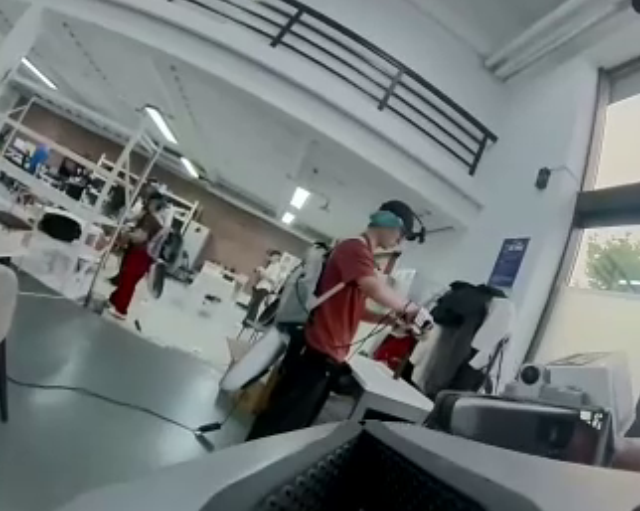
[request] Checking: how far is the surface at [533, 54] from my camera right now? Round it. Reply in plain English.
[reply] The depth of the surface at [533, 54] is 274 cm.
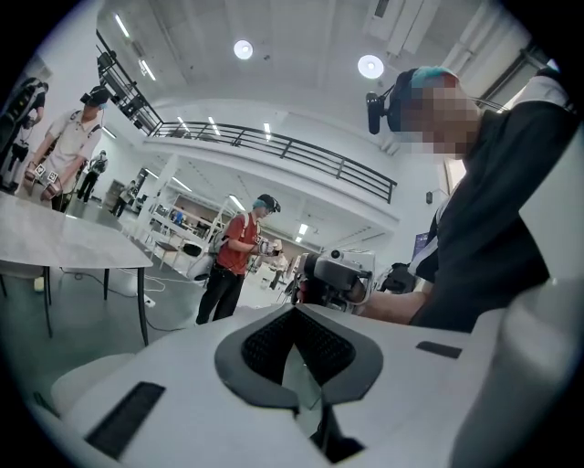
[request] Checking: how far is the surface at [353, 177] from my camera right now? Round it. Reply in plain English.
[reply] The depth of the surface at [353, 177] is 273 cm.
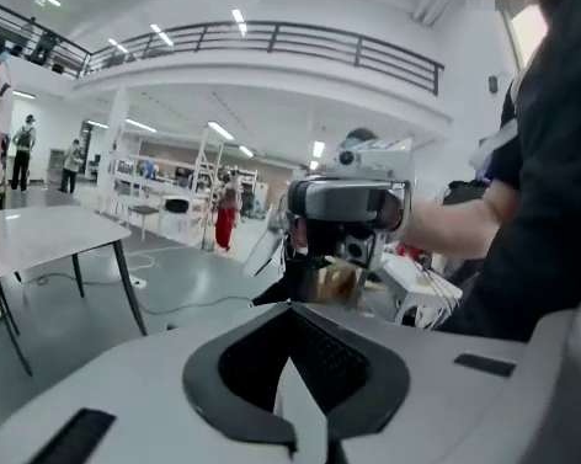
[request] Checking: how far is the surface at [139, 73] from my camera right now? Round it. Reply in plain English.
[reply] The depth of the surface at [139, 73] is 195 cm.
